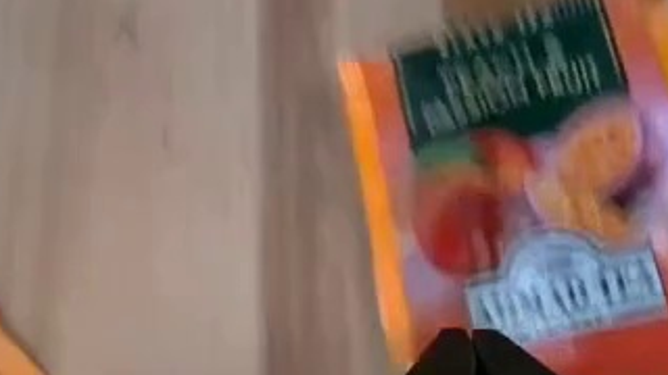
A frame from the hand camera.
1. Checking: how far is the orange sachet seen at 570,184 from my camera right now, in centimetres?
12.0
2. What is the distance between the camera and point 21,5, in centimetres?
20.4
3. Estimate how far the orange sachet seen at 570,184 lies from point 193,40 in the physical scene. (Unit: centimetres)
10.0
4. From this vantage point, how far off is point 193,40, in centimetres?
17.3
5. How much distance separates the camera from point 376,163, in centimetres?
13.9
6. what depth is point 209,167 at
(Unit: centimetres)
15.6
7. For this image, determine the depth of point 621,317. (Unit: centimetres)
10.7
